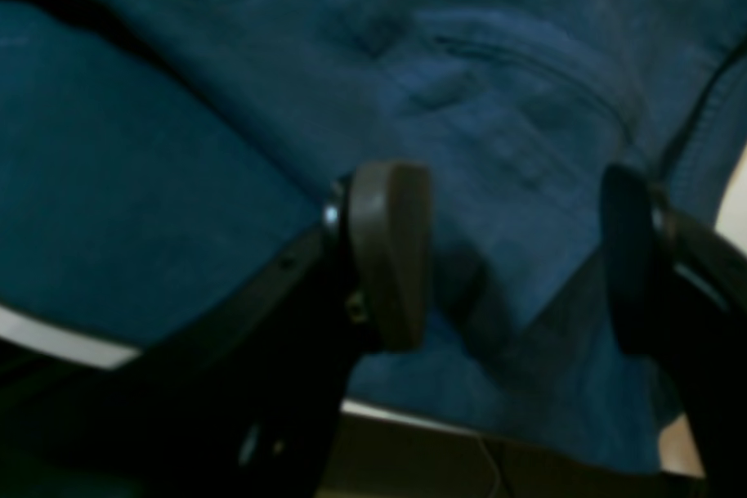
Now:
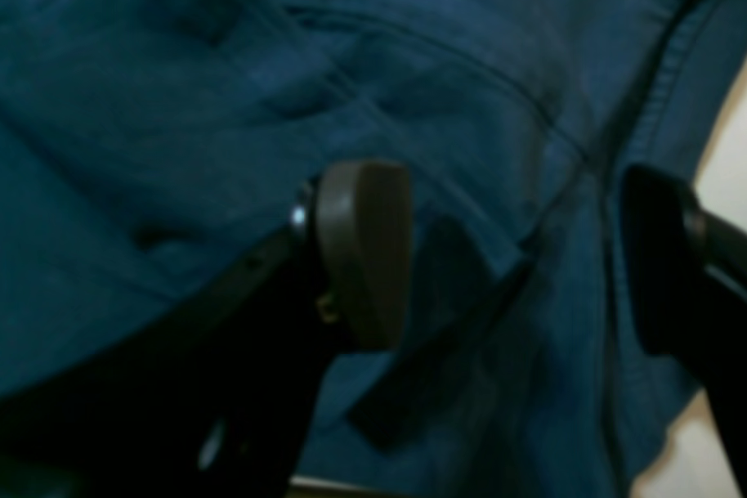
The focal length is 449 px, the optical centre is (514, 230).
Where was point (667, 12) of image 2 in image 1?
[716, 63]
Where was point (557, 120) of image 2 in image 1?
[635, 140]
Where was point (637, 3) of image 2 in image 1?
[695, 55]
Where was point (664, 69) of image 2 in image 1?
[708, 107]
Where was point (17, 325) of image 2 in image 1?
[187, 268]
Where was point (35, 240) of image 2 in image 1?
[208, 200]
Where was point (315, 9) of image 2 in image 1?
[459, 38]
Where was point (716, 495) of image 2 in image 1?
hidden
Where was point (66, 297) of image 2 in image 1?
[230, 248]
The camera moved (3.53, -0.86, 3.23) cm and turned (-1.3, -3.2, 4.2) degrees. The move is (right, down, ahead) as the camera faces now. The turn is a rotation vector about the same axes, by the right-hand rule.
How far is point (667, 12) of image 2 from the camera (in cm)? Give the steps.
Same point in image 1: (716, 63)
Lens distortion: small
Without the rotation = (716, 63) rotated by (1.3, 3.2, -4.2) degrees = (735, 31)
Disparity in x = 735 - 667 = 68 px
Pixels from centre = 735 - 514 = 221 px
Depth = (focal length * move right - pixels from centre * move ahead) / disparity = (449 * 3.53 - 221 * 3.23) / 68 = (1584.97 - 713.83) / 68 = 871.14 / 68 = 12.8 cm
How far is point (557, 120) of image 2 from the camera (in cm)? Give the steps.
Same point in image 1: (635, 140)
Lens distortion: small
Without the rotation = (635, 140) rotated by (1.3, 3.2, -4.2) degrees = (656, 118)
Disparity in x = 656 - 557 = 99 px
Pixels from centre = 656 - 514 = 142 px
Depth = (focal length * move right - pixels from centre * move ahead) / disparity = (449 * 3.53 - 142 * 3.23) / 99 = (1584.97 - 458.66) / 99 = 1126.31 / 99 = 11.4 cm
